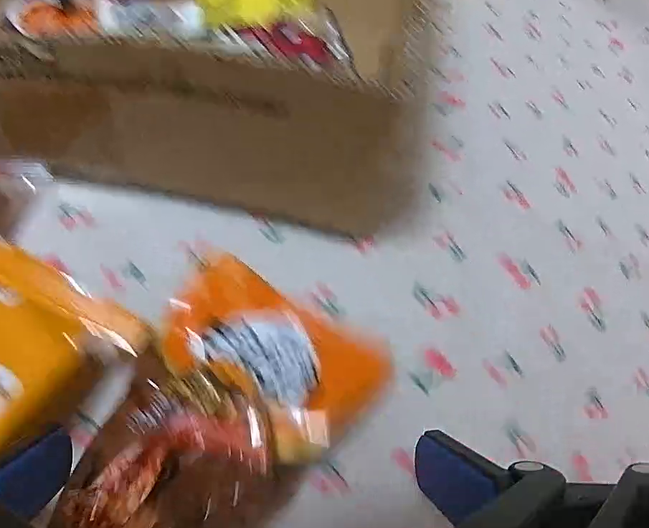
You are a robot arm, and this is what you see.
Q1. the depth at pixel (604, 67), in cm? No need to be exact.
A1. Roughly 35 cm.

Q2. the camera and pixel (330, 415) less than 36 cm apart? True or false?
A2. True.

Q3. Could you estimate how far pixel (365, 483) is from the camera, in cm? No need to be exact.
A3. Roughly 17 cm.

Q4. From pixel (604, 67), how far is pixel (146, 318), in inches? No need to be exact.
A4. Roughly 14 in.

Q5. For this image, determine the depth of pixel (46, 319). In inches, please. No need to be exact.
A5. Roughly 6 in.

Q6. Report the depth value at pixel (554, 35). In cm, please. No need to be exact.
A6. Roughly 35 cm.

